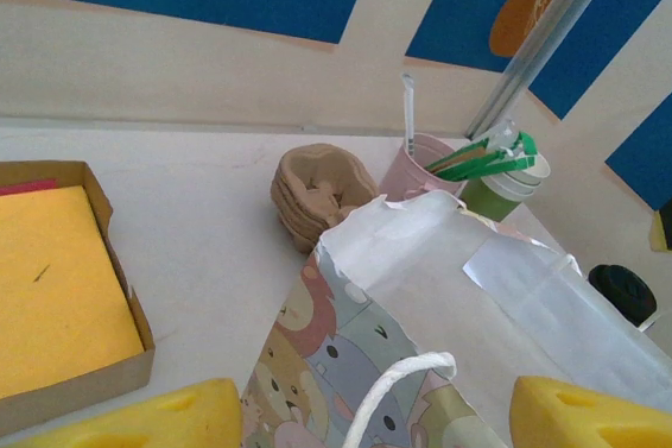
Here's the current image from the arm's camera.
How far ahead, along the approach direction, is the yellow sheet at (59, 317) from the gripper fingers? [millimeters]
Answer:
Close to 222 millimetres.
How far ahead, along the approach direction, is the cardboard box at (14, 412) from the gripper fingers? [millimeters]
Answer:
Close to 144 millimetres.
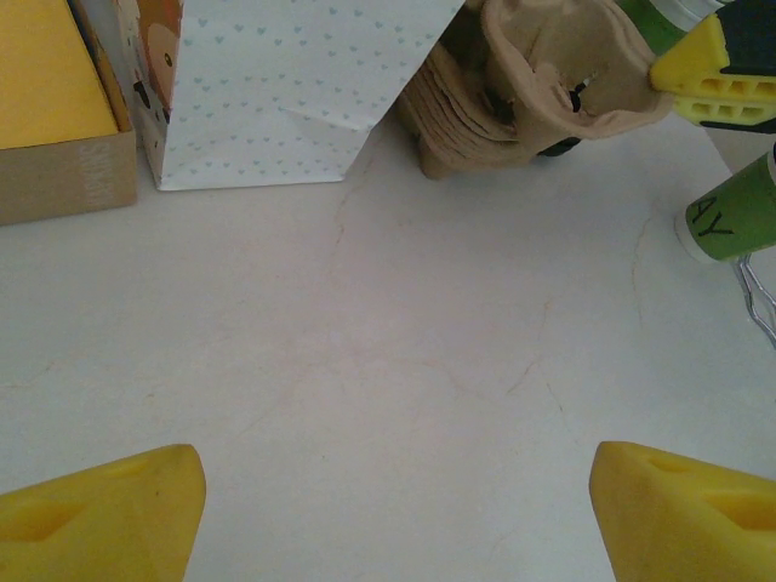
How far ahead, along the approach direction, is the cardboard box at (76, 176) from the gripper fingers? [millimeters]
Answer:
Close to 138 millimetres.
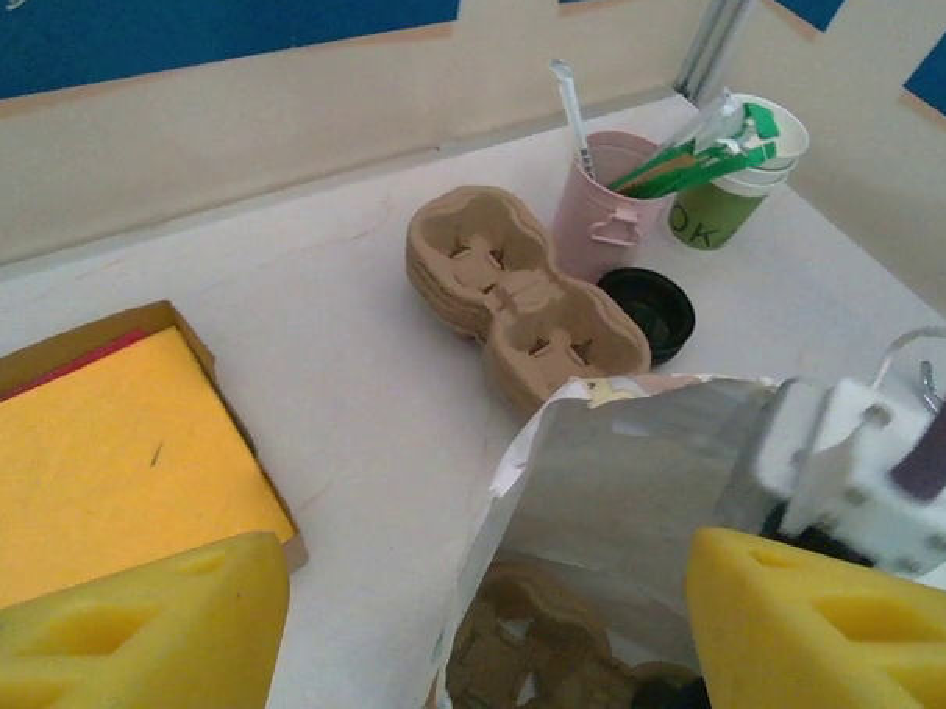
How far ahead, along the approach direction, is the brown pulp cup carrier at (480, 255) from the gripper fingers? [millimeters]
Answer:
Close to 432 millimetres.
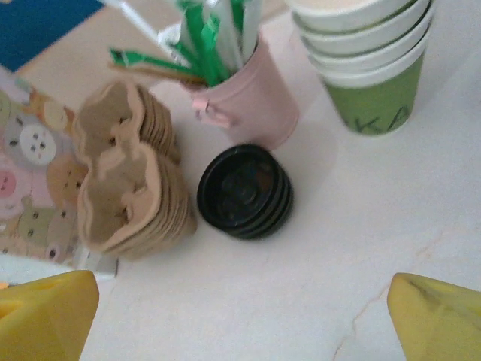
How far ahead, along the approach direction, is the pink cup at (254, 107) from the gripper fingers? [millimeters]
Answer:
Close to 218 millimetres.
